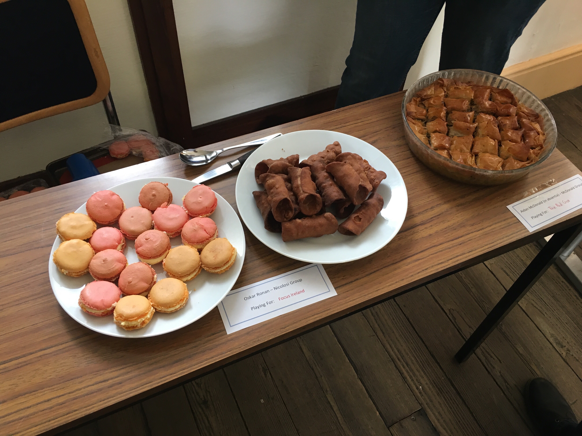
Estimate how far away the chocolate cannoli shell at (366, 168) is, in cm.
84.0
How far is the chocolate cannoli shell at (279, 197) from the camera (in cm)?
76.6
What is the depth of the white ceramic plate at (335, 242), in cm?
83.2
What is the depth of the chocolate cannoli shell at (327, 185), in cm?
79.5
